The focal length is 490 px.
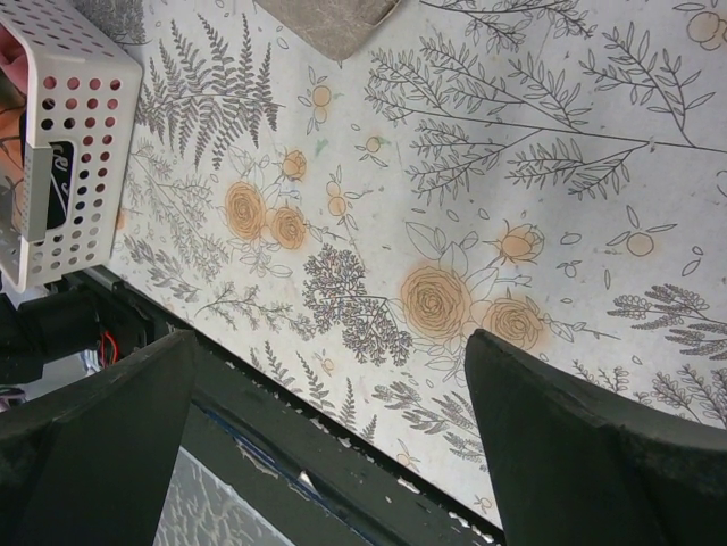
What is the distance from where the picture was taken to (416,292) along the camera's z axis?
26.4 cm

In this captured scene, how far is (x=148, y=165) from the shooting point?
15.06 inches

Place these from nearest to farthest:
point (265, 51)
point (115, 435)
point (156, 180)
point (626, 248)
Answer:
point (115, 435) → point (626, 248) → point (265, 51) → point (156, 180)

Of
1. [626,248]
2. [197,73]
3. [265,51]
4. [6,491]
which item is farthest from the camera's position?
[197,73]

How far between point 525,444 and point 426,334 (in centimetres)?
16.1

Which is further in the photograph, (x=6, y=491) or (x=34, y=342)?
(x=34, y=342)

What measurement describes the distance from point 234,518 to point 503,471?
374 millimetres

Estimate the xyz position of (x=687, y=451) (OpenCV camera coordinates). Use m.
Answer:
(0.038, 0.021, 0.059)

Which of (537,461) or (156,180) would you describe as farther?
(156,180)

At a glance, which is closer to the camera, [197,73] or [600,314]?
[600,314]

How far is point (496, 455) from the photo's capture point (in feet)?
0.405

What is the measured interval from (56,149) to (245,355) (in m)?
0.201

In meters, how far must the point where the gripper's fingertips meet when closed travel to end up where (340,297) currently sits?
0.148

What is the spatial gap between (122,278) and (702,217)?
43.7cm

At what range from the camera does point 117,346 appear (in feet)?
1.512

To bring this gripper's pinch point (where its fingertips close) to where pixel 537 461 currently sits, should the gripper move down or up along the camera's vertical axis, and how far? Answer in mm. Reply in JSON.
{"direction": "down", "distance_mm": 17}

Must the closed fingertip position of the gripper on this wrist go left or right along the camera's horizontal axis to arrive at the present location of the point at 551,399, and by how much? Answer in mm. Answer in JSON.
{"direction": "right", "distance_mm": 45}

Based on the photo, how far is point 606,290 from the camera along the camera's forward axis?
21.0 centimetres

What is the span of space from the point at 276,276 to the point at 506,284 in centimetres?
15.4

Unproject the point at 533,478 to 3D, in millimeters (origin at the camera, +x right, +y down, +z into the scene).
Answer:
(35, 42, 102)

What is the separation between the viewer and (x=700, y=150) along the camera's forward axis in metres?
0.182

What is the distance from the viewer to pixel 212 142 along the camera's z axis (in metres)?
0.331

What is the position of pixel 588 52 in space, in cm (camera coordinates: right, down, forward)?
(8.7, -8.5, 19.5)

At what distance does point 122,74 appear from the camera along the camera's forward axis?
346mm

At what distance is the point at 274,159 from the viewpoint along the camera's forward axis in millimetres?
302

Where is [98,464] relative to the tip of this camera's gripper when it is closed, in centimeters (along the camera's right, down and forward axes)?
(-3.8, 1.5, -6.3)

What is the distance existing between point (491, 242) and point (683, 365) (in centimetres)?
9.0
